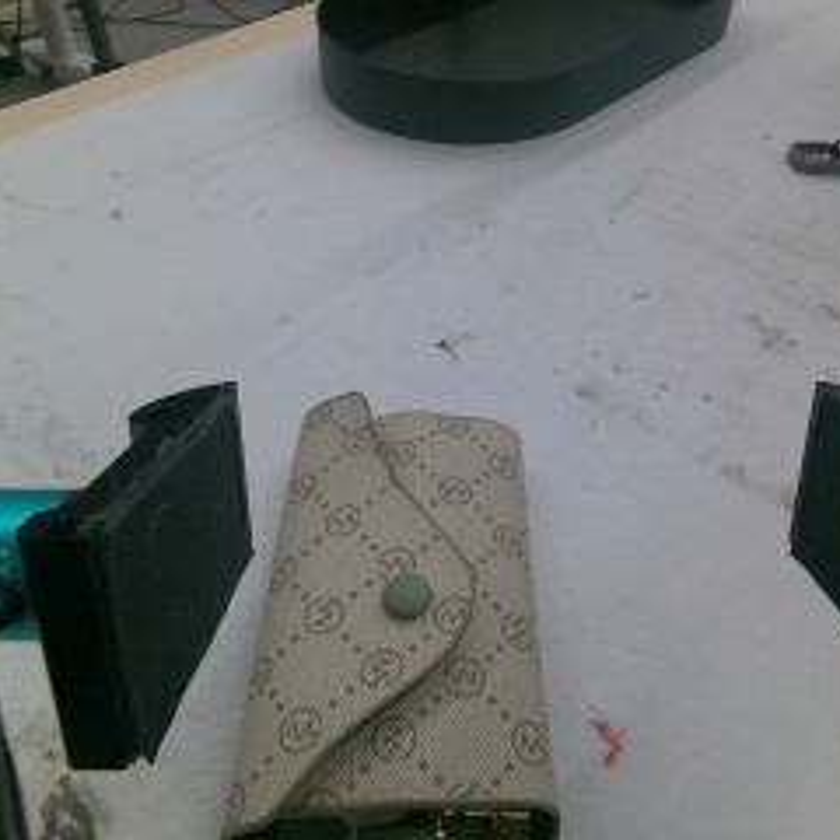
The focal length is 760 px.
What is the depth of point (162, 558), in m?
0.08
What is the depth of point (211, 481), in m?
0.10
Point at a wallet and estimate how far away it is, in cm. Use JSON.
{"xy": [397, 712], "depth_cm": 14.6}
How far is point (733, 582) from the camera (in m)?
0.20
